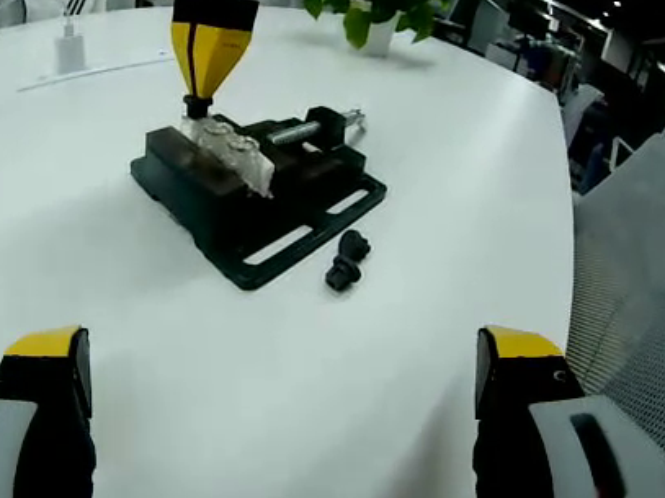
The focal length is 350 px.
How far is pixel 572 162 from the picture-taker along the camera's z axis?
7.993 ft

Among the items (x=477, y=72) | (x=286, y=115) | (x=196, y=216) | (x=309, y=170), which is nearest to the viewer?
(x=196, y=216)

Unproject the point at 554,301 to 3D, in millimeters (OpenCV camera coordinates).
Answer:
(184, 51, 243)

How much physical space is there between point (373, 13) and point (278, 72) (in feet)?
1.092

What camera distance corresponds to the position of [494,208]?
326mm

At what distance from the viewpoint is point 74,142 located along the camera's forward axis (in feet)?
0.742

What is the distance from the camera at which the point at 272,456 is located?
12.4 centimetres

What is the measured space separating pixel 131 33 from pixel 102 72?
0.951 ft

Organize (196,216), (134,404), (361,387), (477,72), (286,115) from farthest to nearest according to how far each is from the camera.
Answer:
(477,72)
(286,115)
(196,216)
(361,387)
(134,404)

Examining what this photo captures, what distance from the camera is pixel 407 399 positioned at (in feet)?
0.523

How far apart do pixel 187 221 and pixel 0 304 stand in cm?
12.2

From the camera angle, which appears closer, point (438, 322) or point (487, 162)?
point (438, 322)

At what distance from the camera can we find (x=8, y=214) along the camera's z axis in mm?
153

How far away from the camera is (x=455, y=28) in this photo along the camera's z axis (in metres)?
1.698

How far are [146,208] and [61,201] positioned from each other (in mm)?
64

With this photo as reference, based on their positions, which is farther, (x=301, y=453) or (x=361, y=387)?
(x=361, y=387)

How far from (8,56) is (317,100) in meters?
0.576

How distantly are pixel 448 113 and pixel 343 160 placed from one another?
1.206 feet

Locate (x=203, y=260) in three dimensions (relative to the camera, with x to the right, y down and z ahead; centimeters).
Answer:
(-7.2, 0.8, 18.7)

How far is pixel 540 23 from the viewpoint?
3.559 m

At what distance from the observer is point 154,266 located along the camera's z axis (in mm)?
173

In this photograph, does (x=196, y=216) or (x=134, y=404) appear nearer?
(x=134, y=404)

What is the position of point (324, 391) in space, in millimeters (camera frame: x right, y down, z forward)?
(-2, 67, 153)
